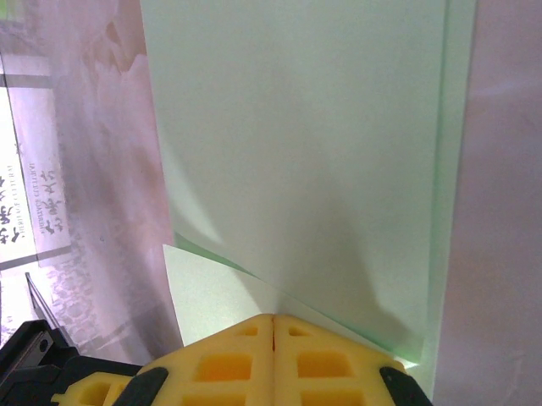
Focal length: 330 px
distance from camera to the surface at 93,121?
0.173 m
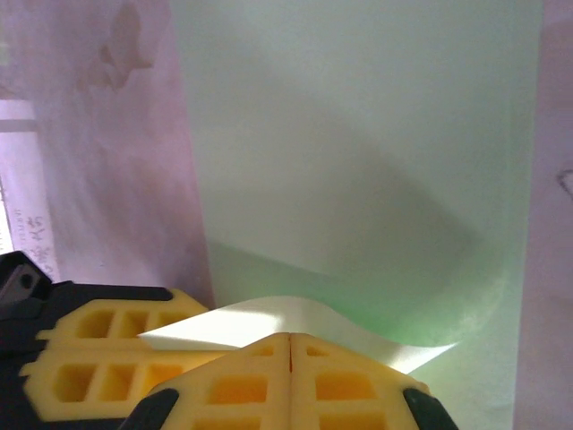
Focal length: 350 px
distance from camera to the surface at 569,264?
0.060 m
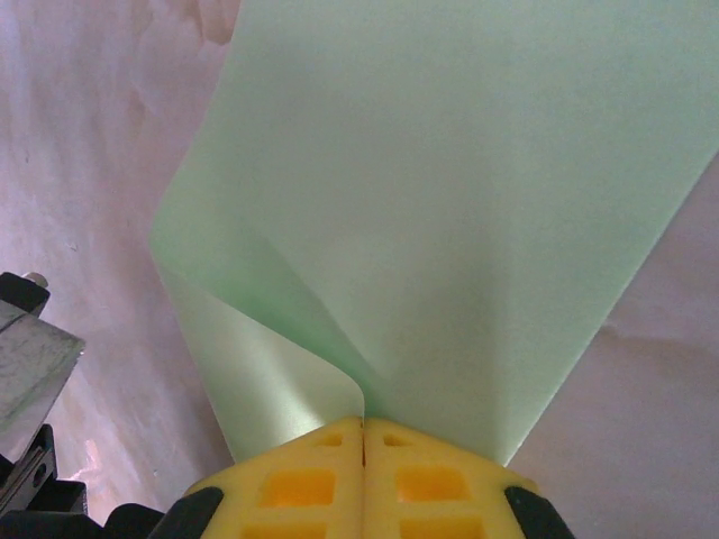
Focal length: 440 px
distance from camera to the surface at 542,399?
0.072 m
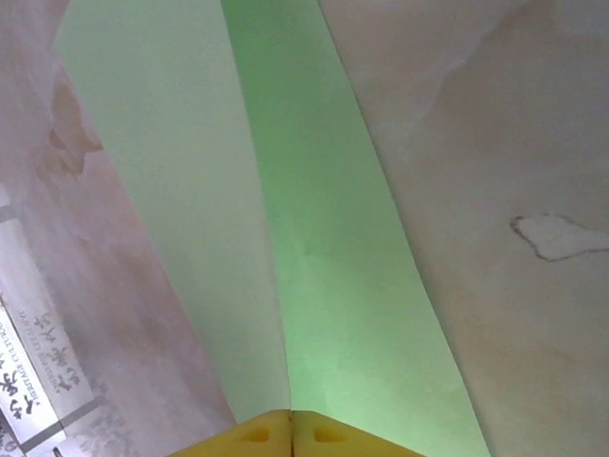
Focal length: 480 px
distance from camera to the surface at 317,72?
0.085 m
